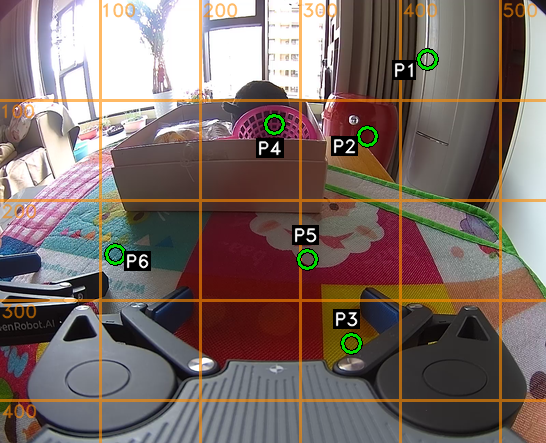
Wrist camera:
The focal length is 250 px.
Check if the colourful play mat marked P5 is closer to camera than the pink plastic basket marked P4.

yes

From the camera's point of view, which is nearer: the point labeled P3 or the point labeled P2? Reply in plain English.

It's the point labeled P3.

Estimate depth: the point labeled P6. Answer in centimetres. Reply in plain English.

Roughly 18.2 cm.

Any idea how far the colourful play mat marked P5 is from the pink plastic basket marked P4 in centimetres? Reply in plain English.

It's about 14.8 cm.

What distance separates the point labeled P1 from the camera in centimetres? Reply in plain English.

Somewhere near 61.9 cm.

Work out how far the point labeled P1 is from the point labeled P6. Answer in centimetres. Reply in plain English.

99.7 cm

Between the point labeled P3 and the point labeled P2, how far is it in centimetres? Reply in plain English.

That's roughly 73.2 cm.

